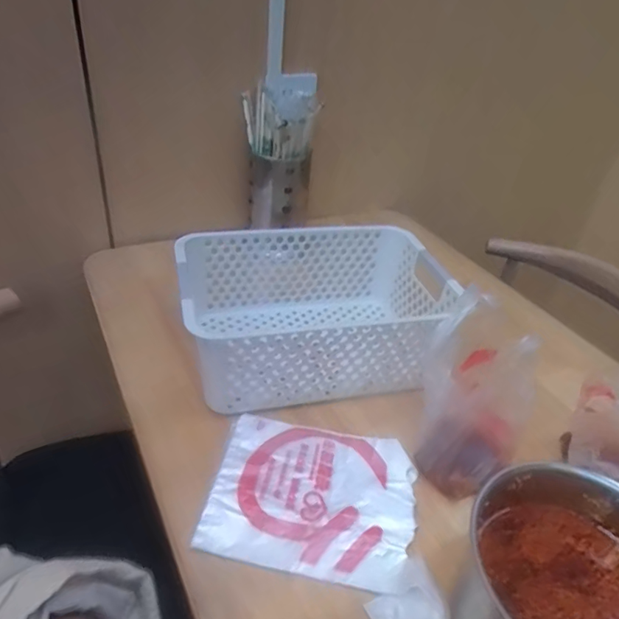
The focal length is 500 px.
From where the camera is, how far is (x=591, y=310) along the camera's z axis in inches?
47.99

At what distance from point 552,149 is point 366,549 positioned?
99.0cm

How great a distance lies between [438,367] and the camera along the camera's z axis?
48.4 centimetres

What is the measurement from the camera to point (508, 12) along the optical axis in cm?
87.0

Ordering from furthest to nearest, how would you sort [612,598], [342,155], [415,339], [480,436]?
[342,155]
[415,339]
[480,436]
[612,598]

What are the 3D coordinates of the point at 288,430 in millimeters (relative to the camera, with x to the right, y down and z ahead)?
(-22, 125, 518)

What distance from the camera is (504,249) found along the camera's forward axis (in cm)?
101.3

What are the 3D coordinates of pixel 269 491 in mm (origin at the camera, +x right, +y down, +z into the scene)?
(-37, 166, 457)

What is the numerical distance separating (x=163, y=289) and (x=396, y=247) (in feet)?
1.217

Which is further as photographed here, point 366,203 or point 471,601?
point 366,203

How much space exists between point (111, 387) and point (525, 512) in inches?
25.97

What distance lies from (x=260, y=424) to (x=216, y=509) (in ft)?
0.339

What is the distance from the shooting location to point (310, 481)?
0.472 meters

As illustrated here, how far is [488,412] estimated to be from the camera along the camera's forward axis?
1.514 feet

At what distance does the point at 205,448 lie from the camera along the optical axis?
1.660 ft

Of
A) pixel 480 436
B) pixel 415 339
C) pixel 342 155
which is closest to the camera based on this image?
pixel 480 436

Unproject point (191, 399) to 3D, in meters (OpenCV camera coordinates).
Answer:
(-0.130, 0.100, 0.554)

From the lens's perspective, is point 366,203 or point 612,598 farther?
point 366,203

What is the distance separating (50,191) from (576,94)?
1.053 meters

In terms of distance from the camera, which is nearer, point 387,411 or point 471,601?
point 471,601

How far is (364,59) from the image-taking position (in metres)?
0.834

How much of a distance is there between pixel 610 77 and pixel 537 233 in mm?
363

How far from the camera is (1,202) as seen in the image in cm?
38.5
